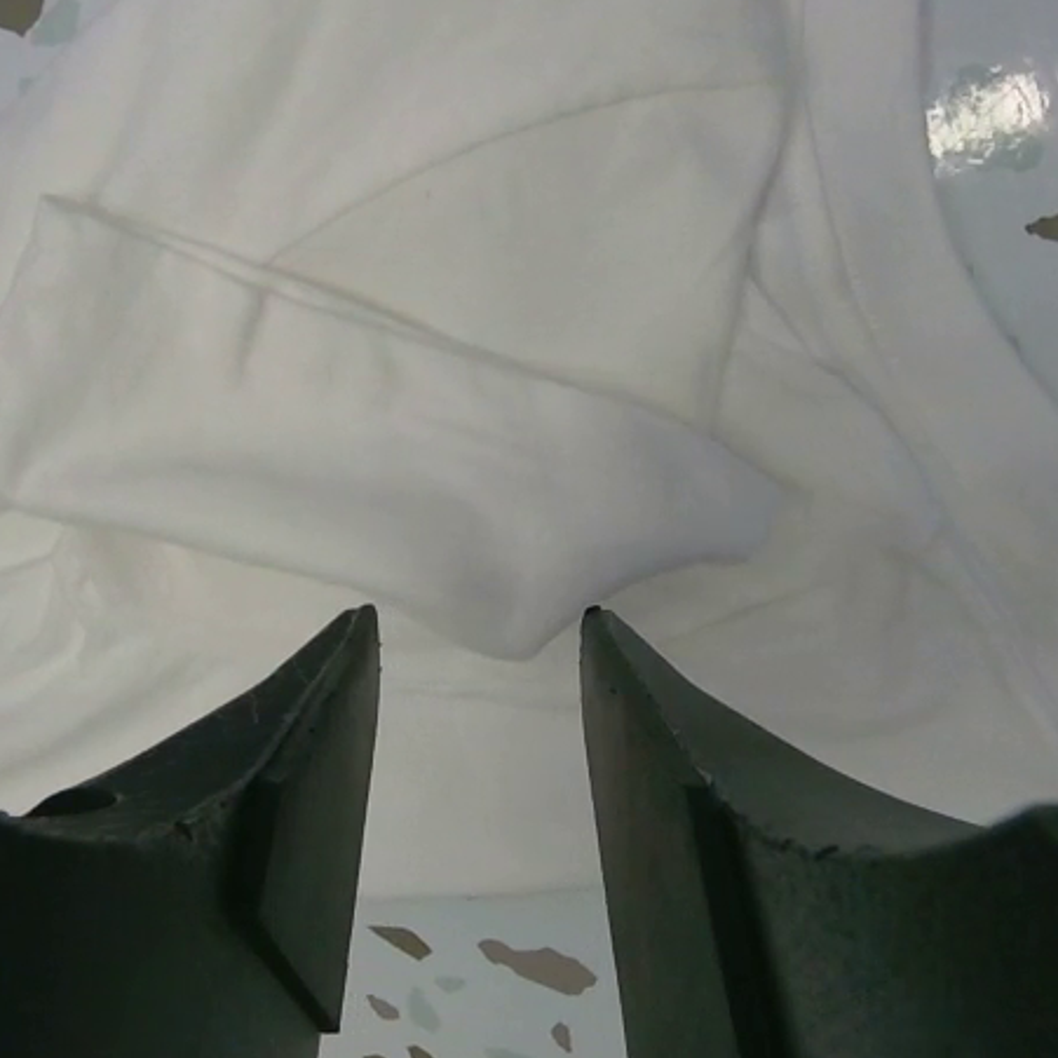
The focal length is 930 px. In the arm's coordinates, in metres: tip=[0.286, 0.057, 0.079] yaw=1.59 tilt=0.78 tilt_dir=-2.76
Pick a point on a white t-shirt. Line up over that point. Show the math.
White t-shirt: pixel (491, 289)
Where the gripper would land: (568, 563)
Offset right in the image ≈ -0.021 m
Offset up in the image ≈ 0.060 m
Image right, in the arm's axes = (cos(yaw), sin(yaw)) = (cos(1.59), sin(1.59)) = (-0.019, 1.000)
Image up, in the arm's axes = (-sin(yaw), cos(yaw)) = (-1.000, -0.019)
Move = offset right × image right + offset up × image up = -0.021 × (-0.019, 1.000) + 0.060 × (-1.000, -0.019) = (-0.060, -0.022) m
New position = tip + move = (0.286, 0.057) + (-0.060, -0.022) = (0.226, 0.035) m
Distance to move = √((-0.060)² + (-0.022)²) = 0.064 m
Already lined up (within 0.02 m)? 0.064 ≥ 0.02, so no
